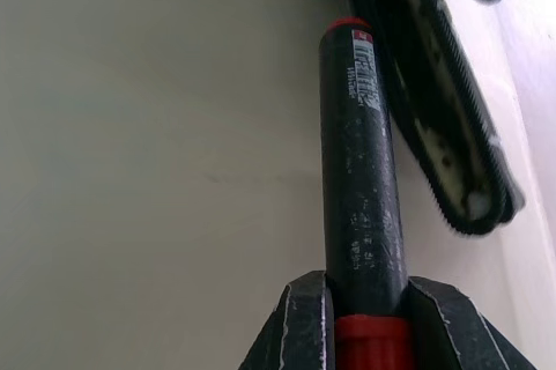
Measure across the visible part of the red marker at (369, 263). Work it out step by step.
True size ≈ 1.5 cm
Edge pixels: (327, 266), (402, 261)
Apparent size = √((402 - 327)² + (266 - 261)²) = 75 px
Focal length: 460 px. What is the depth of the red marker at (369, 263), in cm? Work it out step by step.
Depth = focal length × true size / apparent size = 460 × 1.5 / 75 = 9.2 cm
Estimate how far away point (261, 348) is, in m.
0.069
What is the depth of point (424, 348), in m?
0.078
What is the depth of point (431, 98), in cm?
15.9
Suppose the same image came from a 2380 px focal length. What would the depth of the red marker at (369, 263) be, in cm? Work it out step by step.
Depth = focal length × true size / apparent size = 2380 × 1.5 / 75 = 47.6 cm
